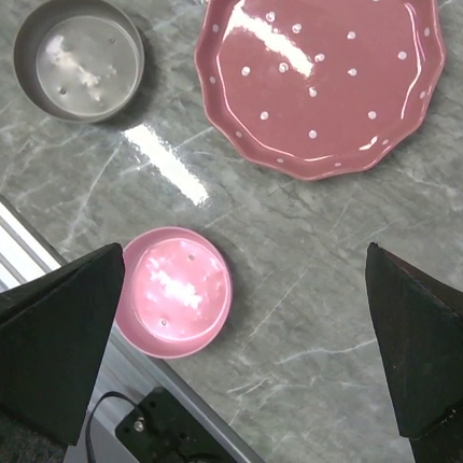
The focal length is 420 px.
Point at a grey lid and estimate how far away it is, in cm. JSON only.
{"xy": [79, 57], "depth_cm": 38.7}
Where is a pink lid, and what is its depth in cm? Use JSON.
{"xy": [177, 291], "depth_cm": 38.7}
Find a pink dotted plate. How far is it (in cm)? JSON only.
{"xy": [319, 59], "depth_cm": 34.8}
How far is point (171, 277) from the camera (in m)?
0.389
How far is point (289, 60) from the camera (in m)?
0.353
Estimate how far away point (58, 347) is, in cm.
10.3
